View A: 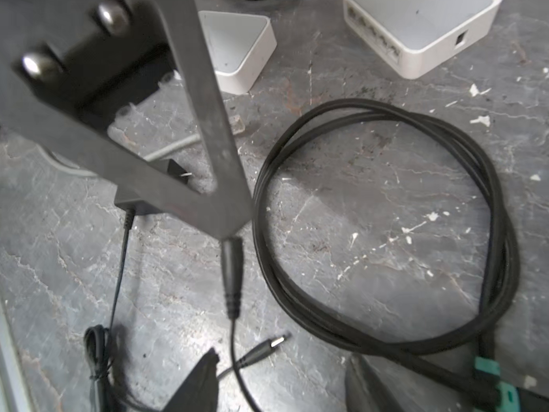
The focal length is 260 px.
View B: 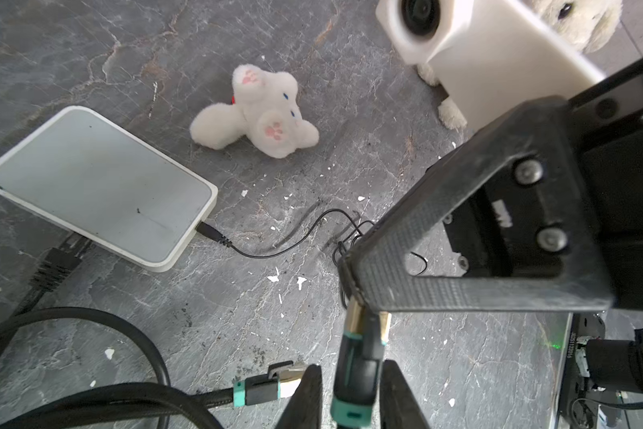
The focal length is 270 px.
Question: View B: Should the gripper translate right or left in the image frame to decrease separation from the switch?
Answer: left

